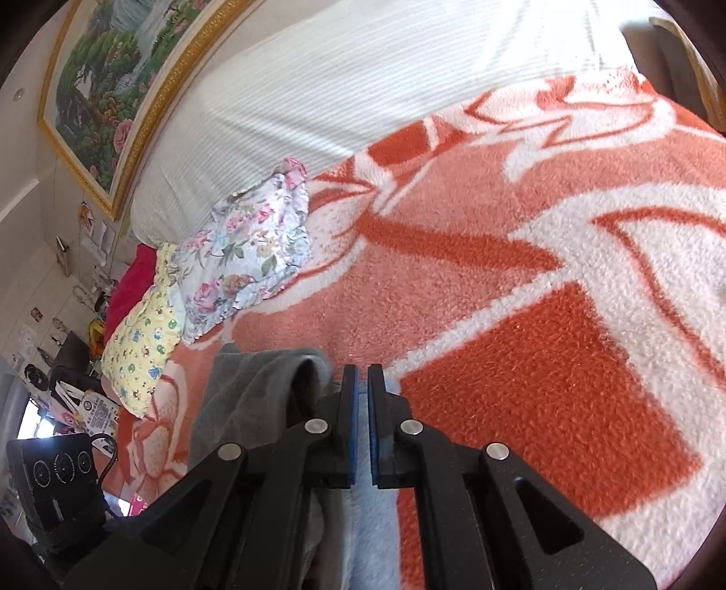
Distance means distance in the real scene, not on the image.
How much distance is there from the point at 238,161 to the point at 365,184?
291 millimetres

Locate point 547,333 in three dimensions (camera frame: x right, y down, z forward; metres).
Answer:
(0.132, 0.024, 0.164)

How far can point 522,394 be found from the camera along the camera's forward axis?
0.15 meters

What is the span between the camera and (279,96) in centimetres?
41.9

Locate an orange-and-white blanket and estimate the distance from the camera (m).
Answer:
[522,318], 0.183 m

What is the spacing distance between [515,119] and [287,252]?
0.48 metres

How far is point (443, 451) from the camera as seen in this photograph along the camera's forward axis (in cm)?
6.8

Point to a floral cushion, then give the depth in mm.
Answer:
(247, 254), 496 mm

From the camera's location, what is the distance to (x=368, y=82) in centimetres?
39.3

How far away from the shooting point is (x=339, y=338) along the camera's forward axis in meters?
0.30

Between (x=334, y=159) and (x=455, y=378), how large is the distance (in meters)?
0.48

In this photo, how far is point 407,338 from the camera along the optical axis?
24.3cm

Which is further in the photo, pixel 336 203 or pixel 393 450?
pixel 336 203

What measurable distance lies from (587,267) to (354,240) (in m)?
0.32

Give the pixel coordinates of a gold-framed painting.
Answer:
[118, 82]

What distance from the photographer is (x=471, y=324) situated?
0.21m

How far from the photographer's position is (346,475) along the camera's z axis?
0.07 meters

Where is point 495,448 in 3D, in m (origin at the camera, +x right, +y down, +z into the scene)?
(0.041, 0.045, 0.069)

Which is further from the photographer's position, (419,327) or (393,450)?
(419,327)

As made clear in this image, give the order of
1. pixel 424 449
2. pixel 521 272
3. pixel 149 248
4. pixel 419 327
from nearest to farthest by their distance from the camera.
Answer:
1. pixel 424 449
2. pixel 521 272
3. pixel 419 327
4. pixel 149 248
